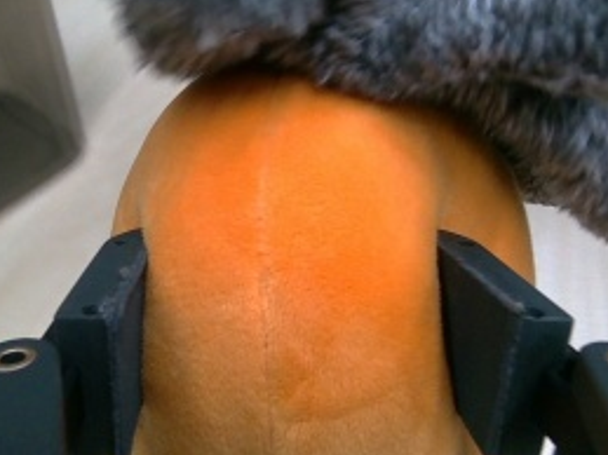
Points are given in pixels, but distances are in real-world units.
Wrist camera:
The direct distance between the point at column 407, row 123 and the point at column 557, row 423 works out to 49 mm.
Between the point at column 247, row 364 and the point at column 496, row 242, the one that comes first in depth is the point at column 247, row 364.
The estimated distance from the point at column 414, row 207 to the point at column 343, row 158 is 14 mm.
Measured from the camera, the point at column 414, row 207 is 83 mm away.
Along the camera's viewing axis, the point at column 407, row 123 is 87 mm out.
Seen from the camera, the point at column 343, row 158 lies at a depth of 79 mm.
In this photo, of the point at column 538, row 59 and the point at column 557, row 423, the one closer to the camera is the point at column 557, row 423.
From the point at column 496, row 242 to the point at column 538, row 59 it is 33 mm.
